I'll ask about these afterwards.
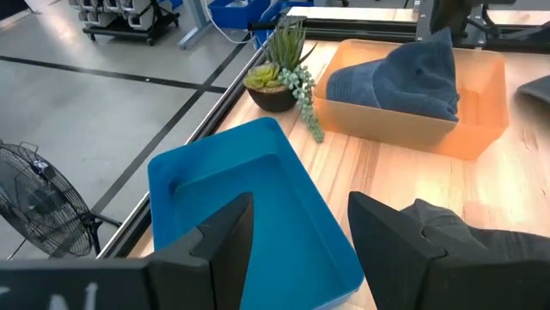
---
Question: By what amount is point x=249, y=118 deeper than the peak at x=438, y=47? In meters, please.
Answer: 0.094

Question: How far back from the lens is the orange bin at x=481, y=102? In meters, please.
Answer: 0.452

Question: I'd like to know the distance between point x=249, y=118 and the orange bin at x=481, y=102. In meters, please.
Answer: 0.390

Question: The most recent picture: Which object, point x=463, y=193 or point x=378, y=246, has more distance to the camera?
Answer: point x=463, y=193

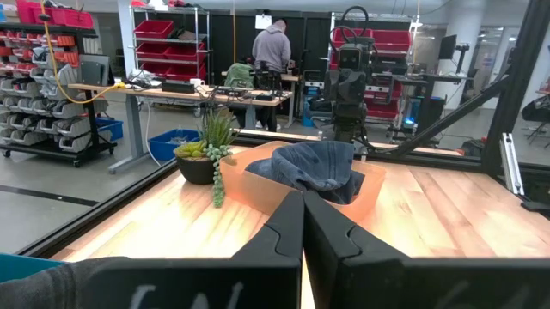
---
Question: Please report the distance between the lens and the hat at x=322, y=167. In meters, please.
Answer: 0.489

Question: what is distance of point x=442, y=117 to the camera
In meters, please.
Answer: 0.699

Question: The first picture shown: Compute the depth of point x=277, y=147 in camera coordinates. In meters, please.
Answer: 0.427

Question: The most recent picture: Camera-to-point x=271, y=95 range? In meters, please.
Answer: 2.250

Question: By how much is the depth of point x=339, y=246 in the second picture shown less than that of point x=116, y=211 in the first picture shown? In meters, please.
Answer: 1.448

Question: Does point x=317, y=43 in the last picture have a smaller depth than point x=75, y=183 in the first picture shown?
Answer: no

